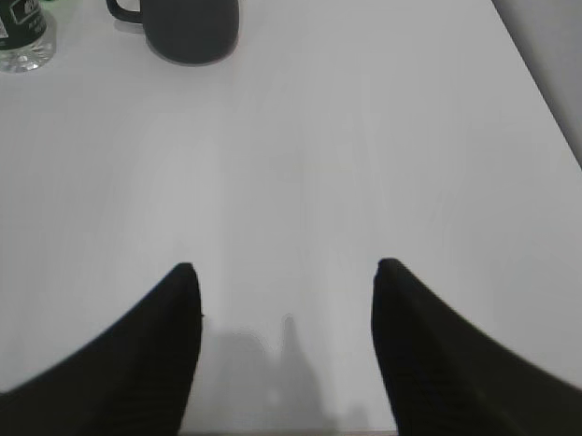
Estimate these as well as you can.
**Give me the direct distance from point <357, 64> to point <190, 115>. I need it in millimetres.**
167 millimeters

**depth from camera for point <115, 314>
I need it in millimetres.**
281 millimeters

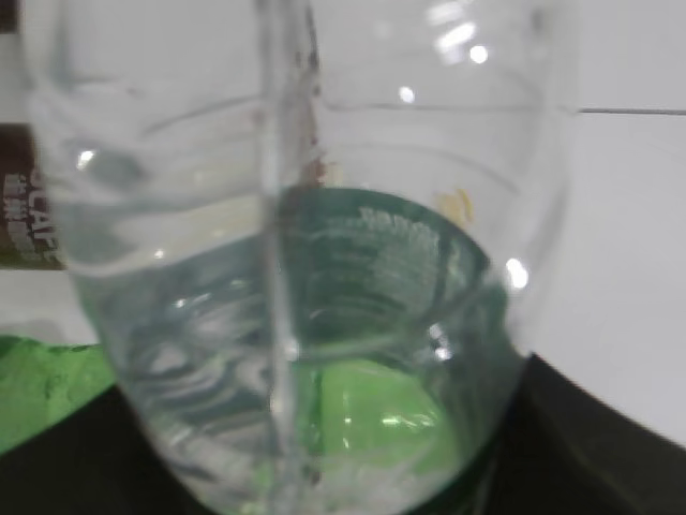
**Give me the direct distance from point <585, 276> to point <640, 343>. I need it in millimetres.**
46 millimeters

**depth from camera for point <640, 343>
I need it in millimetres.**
290 millimeters

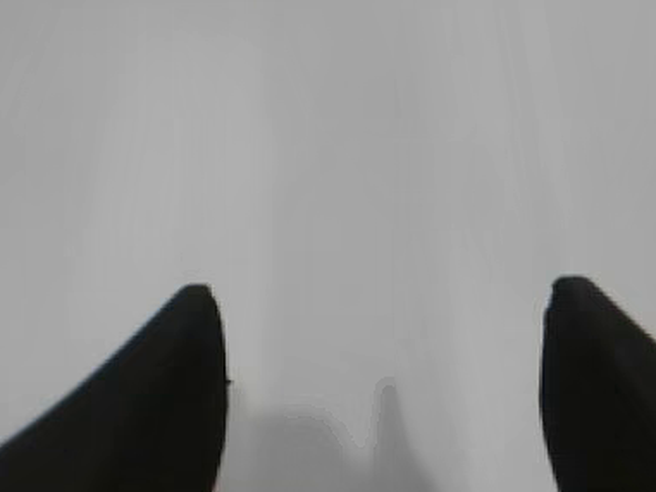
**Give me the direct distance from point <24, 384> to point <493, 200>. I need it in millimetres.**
178 millimeters

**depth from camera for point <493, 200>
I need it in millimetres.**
330 millimeters

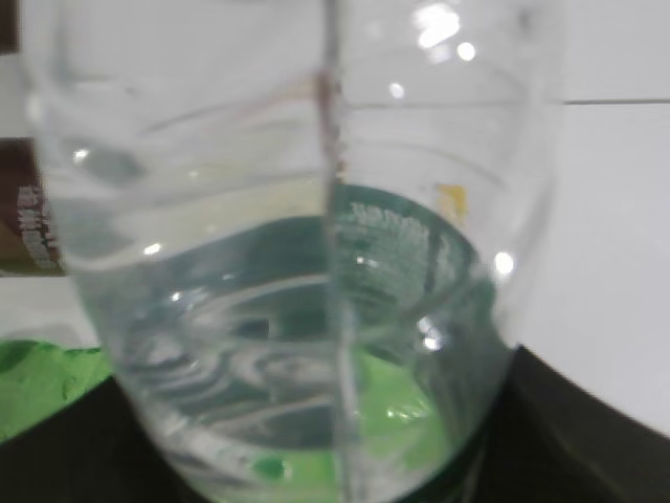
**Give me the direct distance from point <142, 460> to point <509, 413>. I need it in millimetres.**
57 millimeters

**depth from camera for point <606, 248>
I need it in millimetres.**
295 millimeters

